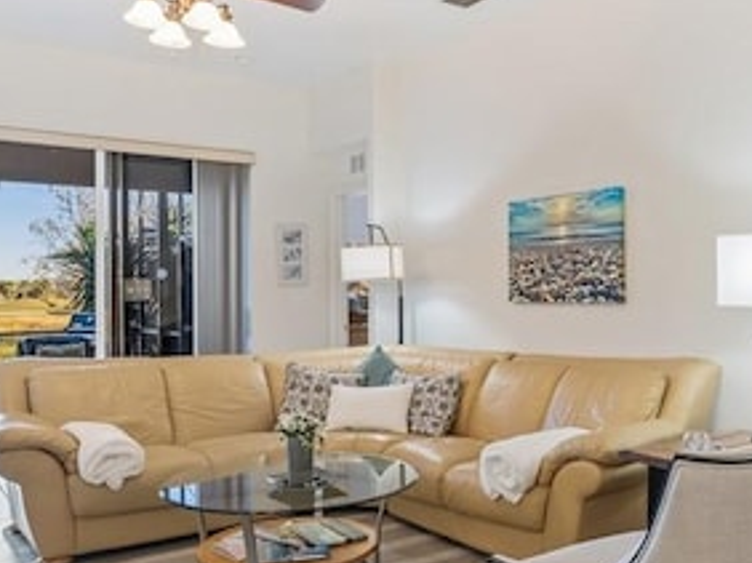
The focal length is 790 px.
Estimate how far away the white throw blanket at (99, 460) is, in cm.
340.2
